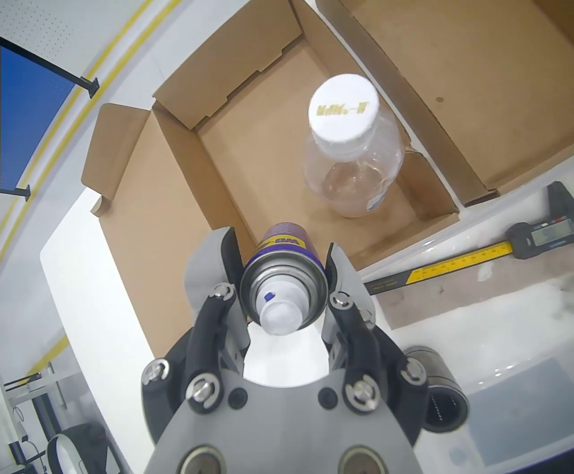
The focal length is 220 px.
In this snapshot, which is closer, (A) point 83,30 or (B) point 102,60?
(A) point 83,30

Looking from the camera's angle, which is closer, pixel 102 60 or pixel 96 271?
pixel 96 271

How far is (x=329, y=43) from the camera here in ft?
0.709

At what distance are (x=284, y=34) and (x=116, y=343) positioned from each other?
59.4 centimetres

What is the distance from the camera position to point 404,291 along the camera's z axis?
24.4cm

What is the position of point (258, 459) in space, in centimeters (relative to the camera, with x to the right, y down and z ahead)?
(-0.6, 5.0, 4.7)

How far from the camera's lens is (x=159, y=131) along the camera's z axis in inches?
10.77

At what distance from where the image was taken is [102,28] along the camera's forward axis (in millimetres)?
1441

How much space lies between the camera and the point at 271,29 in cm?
24.7

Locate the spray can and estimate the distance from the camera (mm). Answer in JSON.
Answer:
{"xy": [284, 288], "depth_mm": 98}

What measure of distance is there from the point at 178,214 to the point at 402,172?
0.276m

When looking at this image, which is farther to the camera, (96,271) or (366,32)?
(96,271)

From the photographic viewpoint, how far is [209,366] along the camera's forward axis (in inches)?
2.68

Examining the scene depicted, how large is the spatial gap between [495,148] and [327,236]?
0.659ft

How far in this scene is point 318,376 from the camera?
0.283 metres

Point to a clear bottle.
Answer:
(352,165)

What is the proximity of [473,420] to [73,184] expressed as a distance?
269.9 cm

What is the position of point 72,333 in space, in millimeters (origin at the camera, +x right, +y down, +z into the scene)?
(-493, 202, 469)

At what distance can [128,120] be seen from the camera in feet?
0.919
